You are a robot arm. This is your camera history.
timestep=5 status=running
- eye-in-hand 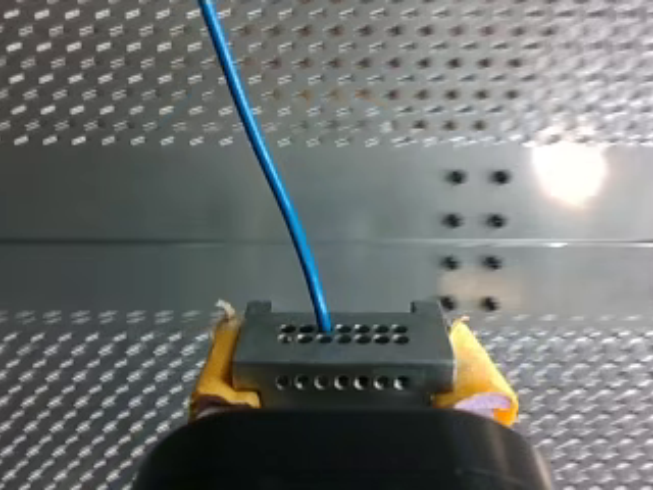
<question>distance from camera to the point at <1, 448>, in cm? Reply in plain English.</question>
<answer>Estimated at 46.9 cm.</answer>
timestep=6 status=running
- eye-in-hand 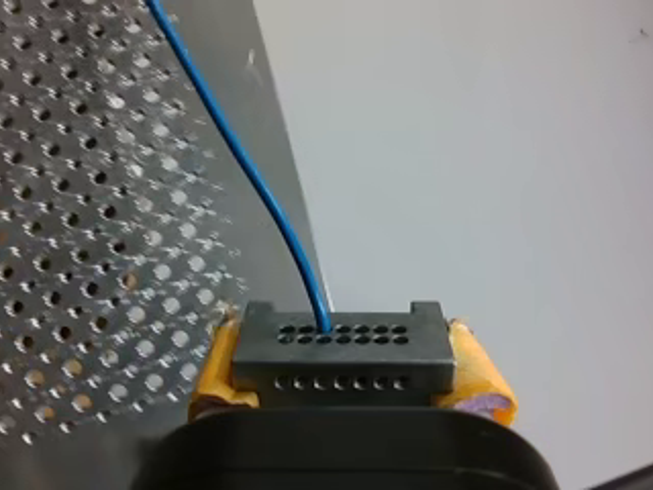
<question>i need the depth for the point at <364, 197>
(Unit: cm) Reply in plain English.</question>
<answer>Depth: 40.3 cm.</answer>
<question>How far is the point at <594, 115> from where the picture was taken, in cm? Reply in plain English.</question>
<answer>It's 44.7 cm away.</answer>
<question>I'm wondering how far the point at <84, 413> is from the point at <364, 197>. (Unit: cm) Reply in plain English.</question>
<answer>About 21.2 cm, straight-line.</answer>
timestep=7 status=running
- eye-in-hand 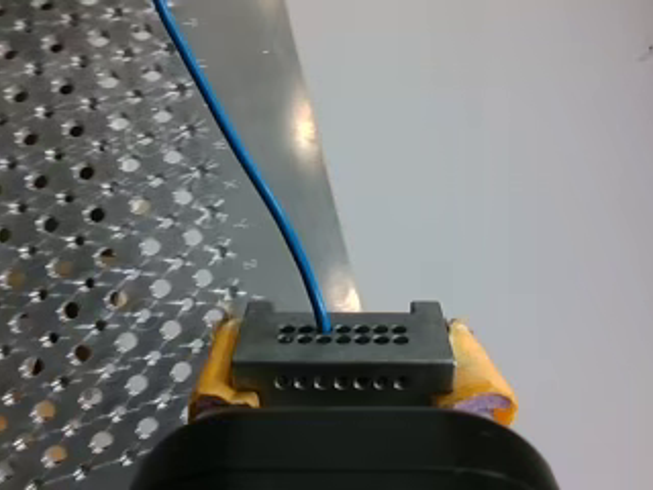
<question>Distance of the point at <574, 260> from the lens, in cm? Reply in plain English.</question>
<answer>The point at <574, 260> sits about 36.4 cm away.</answer>
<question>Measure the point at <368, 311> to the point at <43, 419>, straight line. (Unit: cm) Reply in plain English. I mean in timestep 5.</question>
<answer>Estimated: 25.8 cm.</answer>
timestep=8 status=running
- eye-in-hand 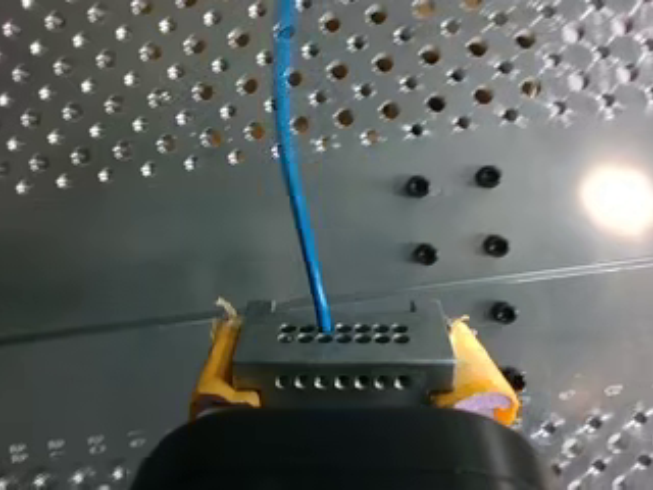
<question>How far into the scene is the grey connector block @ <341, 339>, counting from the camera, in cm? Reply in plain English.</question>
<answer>Depth: 11.6 cm.</answer>
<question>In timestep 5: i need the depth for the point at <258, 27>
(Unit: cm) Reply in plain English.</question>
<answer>That's 40.9 cm.</answer>
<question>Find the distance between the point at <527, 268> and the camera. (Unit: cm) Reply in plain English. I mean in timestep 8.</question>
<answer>26.8 cm.</answer>
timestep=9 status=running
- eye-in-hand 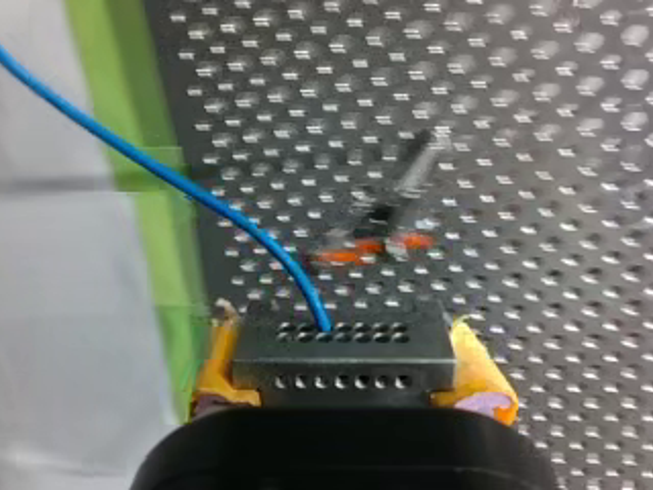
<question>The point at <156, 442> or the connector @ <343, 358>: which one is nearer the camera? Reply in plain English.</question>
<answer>The connector @ <343, 358>, I think.</answer>
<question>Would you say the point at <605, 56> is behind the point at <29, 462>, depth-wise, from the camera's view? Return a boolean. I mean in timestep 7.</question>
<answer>true</answer>
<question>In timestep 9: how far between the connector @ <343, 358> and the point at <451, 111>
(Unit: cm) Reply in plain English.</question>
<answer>24.0 cm</answer>
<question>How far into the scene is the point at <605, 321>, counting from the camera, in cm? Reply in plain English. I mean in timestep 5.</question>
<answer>It's about 44.4 cm away.</answer>
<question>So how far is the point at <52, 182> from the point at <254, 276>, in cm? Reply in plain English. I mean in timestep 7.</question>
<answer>That's roughly 10.0 cm.</answer>
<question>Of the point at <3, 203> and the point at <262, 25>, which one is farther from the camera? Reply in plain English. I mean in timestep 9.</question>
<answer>Farther: the point at <3, 203></answer>
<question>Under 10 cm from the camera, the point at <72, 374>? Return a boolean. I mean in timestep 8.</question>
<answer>false</answer>
